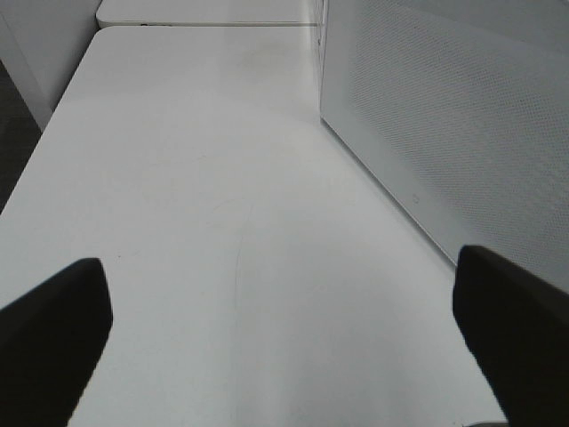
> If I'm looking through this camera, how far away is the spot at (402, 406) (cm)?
33.4 centimeters
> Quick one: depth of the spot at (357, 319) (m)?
0.379 meters
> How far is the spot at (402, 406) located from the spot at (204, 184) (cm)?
29.0 centimeters
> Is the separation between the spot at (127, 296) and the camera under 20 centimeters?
no
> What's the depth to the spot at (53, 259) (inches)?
16.7 inches
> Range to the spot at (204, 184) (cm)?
48.7 centimeters
